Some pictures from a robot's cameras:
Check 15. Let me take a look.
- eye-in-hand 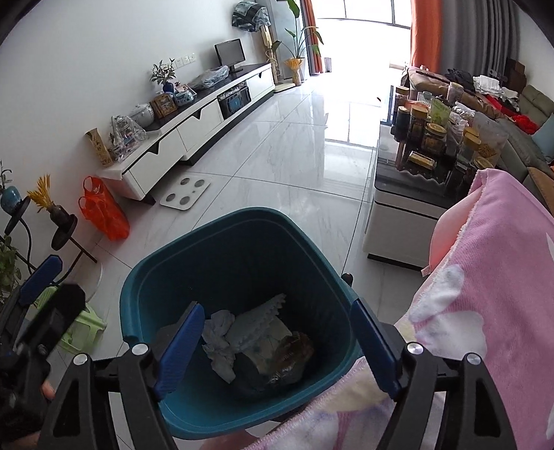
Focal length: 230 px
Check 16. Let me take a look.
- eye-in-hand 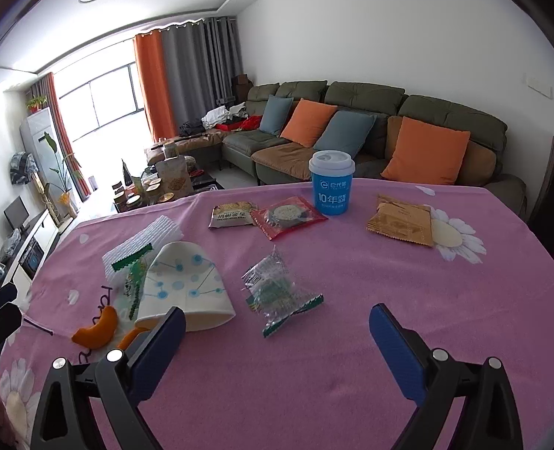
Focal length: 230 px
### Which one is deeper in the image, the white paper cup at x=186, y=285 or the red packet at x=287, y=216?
The farther one is the red packet.

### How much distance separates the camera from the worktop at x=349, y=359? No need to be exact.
The depth is 14 cm.

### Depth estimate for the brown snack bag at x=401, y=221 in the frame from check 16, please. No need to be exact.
That's 26 cm.

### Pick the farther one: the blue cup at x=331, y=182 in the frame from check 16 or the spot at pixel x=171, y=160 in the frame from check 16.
The spot at pixel x=171, y=160 in the frame from check 16, I'd say.

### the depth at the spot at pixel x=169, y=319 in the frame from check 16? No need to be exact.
Estimated at 9 cm.

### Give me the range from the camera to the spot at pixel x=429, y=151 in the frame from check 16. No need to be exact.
92 cm or so.

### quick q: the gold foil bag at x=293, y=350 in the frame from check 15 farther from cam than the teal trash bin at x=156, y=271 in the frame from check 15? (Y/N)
Y.

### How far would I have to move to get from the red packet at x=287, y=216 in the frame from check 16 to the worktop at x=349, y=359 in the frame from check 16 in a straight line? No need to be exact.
They're about 19 cm apart.

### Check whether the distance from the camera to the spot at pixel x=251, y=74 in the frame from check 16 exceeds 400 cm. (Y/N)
N.

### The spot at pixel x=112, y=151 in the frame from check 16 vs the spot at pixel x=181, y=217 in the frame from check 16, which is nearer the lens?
The spot at pixel x=181, y=217 in the frame from check 16.

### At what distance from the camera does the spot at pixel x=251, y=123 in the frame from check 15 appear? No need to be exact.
I'd estimate 199 cm.

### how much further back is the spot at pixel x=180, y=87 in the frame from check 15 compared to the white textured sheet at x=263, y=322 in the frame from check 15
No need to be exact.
Looks like 122 cm.

